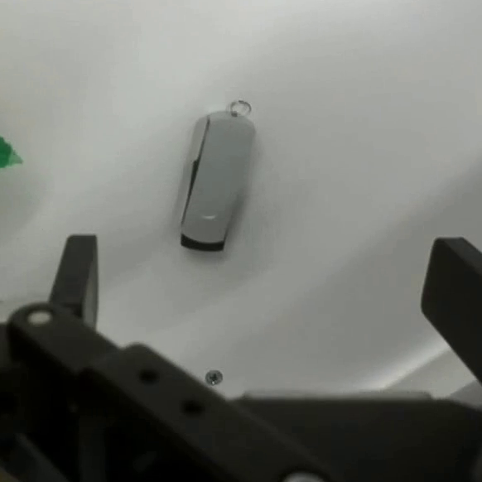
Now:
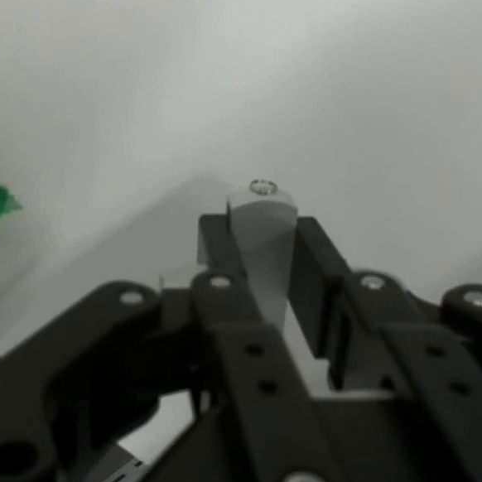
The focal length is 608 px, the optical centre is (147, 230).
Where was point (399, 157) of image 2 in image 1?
[329, 126]
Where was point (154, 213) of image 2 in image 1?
[131, 172]
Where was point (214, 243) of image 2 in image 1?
moved
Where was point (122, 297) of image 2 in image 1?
on the gripper
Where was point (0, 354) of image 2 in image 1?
[1, 297]
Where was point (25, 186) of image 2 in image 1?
[26, 144]
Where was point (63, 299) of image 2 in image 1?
[55, 247]
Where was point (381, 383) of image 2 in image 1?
on the gripper
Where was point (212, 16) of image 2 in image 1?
[176, 8]
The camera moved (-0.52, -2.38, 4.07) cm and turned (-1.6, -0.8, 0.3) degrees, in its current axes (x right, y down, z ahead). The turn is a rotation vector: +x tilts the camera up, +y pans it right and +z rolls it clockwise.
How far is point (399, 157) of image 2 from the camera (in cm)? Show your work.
Same point in image 1: (329, 126)
Lens distortion: small
With the camera's turn undone = (329, 126) rotated by (1.6, 0.8, -0.3) degrees = (339, 107)
Parallax in x = 339 - 399 = -60 px
Pixels from centre = 339 - 147 = 192 px
Depth = (focal length * move right - pixels from centre * move ahead) / parallax = (608 * (-0.52) - 192 * 4.07) / (-60) = (-316.16 - 781.44) / (-60) = -1097.6 / (-60) = 18.3 cm
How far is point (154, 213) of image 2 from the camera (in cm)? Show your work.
Same point in image 1: (131, 172)
Lens distortion: small
With the camera's turn undone = (131, 172) rotated by (1.6, 0.8, -0.3) degrees = (139, 155)
Parallax in y = 155 - 213 = -58 px
Pixels from centre = 155 - 230 = -75 px
Depth = (focal length * move down - pixels from centre * move ahead) / parallax = (608 * (-2.38) - (-75) * 4.07) / (-58) = (-1447.04 - (-305.25)) / (-58) = -1141.79 / (-58) = 19.7 cm
